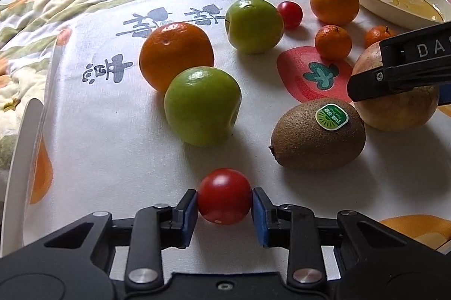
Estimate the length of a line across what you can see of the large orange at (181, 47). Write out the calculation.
True span ~ 5.9 cm
Edges: (140, 70), (206, 35)
Span in pixels = sqrt((206 - 140)**2 + (70 - 35)**2) = 75 px
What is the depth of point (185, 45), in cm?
20.1
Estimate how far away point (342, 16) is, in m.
0.271
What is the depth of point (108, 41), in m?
0.292
